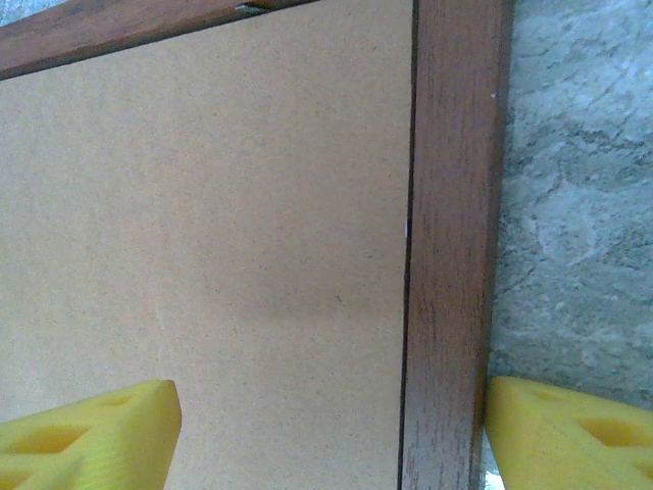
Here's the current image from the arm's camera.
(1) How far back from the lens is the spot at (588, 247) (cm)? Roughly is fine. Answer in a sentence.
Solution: In camera coordinates, the spot at (588, 247) has a depth of 8 cm.
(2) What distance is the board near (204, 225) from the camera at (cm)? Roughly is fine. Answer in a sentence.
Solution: Along the camera's viewing axis, the board near (204, 225) is 13 cm out.
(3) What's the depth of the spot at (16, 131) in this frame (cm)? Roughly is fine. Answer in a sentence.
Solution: Along the camera's viewing axis, the spot at (16, 131) is 17 cm out.
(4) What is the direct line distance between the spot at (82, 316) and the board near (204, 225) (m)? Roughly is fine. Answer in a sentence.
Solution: Measured point to point, the spot at (82, 316) and the board near (204, 225) are 0.09 m apart.
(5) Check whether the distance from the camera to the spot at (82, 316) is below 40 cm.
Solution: Yes
